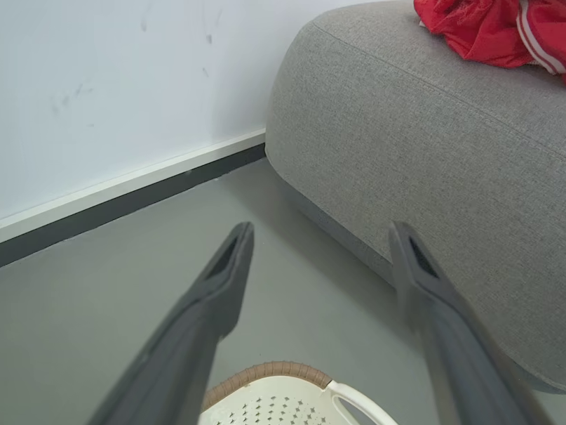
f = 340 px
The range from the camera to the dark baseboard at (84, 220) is 53.1cm.
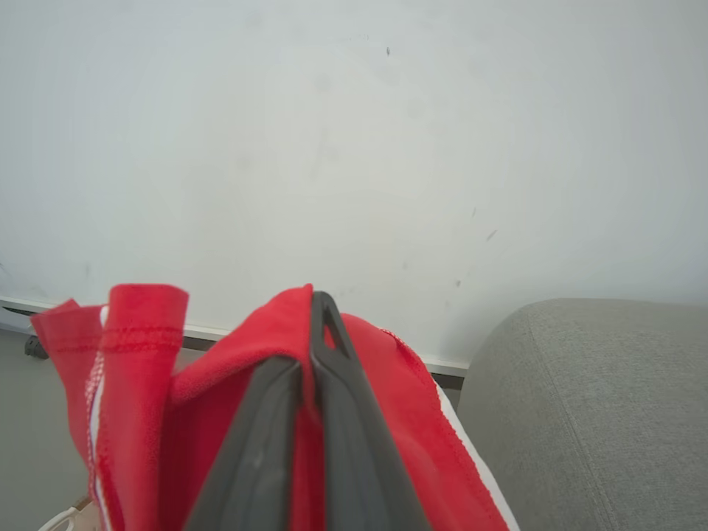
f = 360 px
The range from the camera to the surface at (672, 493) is 24.3cm.
